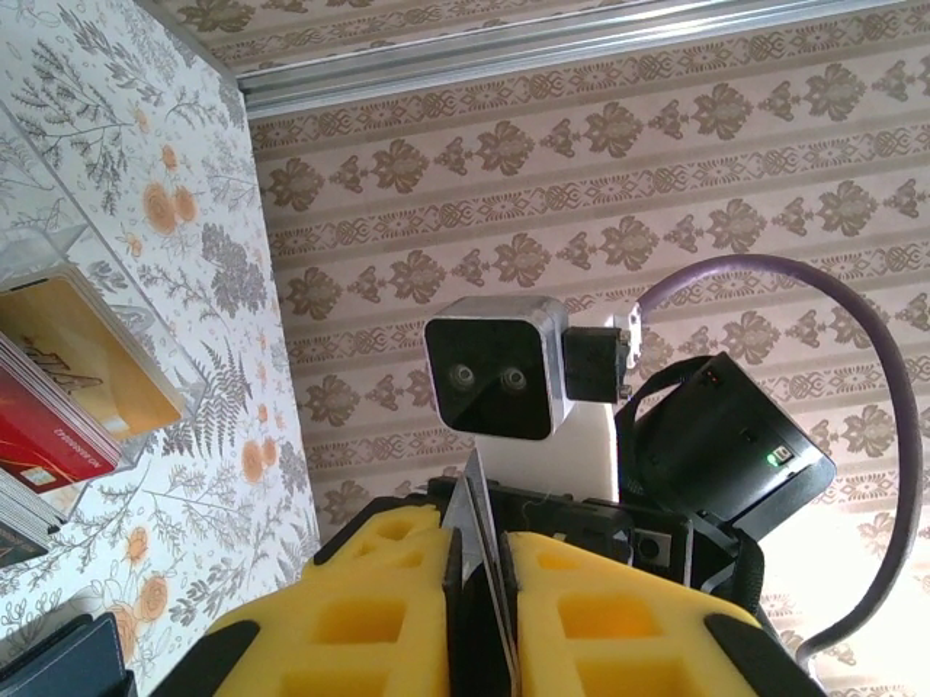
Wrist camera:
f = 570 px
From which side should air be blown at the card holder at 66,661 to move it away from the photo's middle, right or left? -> Right.
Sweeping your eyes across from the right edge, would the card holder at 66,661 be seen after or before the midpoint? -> After.
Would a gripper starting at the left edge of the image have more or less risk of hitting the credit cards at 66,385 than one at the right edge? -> More.
